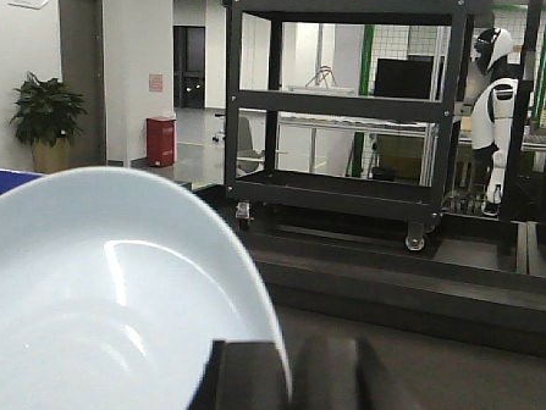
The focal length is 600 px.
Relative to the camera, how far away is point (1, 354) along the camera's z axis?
19.3 centimetres

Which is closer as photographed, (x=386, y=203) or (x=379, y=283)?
(x=379, y=283)

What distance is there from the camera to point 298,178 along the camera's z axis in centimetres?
208.1

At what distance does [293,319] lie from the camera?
1081 millimetres

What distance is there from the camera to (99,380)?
0.181 m

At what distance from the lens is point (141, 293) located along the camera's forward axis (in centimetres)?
19.1

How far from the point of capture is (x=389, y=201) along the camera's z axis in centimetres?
177.5

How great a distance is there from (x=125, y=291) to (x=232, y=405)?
11.2 centimetres

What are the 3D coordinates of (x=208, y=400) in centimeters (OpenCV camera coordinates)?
(-1.0, 3.0, 9.2)

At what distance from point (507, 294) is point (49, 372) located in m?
1.022

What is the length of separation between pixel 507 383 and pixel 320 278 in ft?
1.149

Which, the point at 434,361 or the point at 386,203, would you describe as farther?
the point at 386,203

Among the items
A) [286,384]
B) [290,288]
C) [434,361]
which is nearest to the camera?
[286,384]

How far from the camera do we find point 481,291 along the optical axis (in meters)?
1.094

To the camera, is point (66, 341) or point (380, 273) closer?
point (66, 341)

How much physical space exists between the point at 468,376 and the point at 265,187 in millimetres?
1093

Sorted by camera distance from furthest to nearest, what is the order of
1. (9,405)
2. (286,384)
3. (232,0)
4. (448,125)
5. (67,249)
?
(232,0)
(448,125)
(67,249)
(9,405)
(286,384)

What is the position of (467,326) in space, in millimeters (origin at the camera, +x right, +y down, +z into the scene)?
(325, 204, 1004)

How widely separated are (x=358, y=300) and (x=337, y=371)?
3.247 ft

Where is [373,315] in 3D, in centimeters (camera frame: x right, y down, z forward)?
(17.8, 19.7, 106.6)

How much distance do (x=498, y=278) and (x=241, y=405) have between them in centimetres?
112.3

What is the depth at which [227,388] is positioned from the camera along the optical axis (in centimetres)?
9.4

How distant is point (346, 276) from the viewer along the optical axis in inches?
41.80
